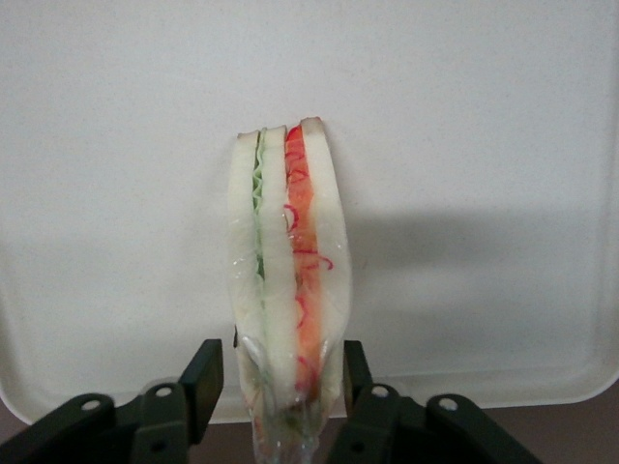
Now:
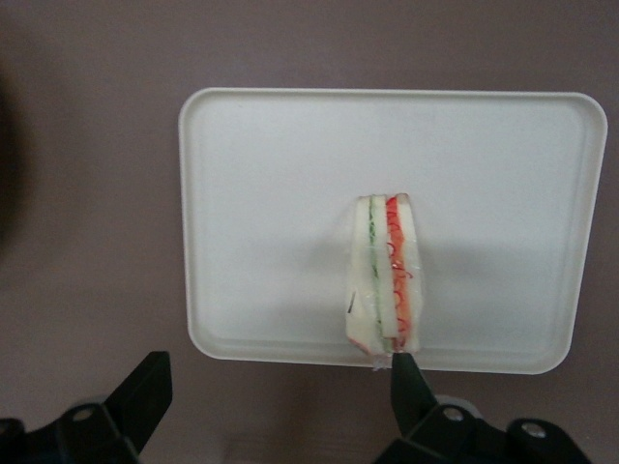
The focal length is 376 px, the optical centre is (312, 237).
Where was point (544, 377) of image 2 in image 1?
[590, 405]
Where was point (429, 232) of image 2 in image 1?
[371, 184]
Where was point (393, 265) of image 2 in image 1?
[294, 246]
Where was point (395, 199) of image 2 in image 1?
[299, 129]
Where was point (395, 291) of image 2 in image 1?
[296, 297]
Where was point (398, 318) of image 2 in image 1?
[298, 354]
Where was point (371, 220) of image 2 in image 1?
[257, 170]
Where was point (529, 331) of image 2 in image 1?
[558, 332]
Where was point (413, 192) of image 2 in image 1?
[333, 116]
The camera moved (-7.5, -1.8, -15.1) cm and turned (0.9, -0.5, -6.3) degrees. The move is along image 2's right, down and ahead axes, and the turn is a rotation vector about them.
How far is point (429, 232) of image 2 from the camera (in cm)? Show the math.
In image 1: (371, 184)
Lens distortion: small
Without the rotation = (371, 184) rotated by (-0.9, 0.5, 6.3) degrees = (379, 197)
Shift in x = 379 - 429 = -50 px
Pixels from centre = 379 - 312 = 67 px
Depth = (focal length * move right - pixels from centre * move ahead) / shift = (376 * (-7.5) - 67 * (-15.1)) / (-50) = (-2820 - (-1011.7)) / (-50) = -1808.3 / (-50) = 36.2 cm
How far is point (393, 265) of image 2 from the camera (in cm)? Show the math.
In image 1: (294, 246)
Lens distortion: small
Without the rotation = (294, 246) rotated by (-0.9, 0.5, 6.3) degrees = (296, 250)
Shift in x = 296 - 393 = -97 px
Pixels from centre = 296 - 312 = -16 px
Depth = (focal length * move right - pixels from centre * move ahead) / shift = (376 * (-7.5) - (-16) * (-15.1)) / (-97) = (-2820 - 241.6) / (-97) = -3061.6 / (-97) = 31.6 cm
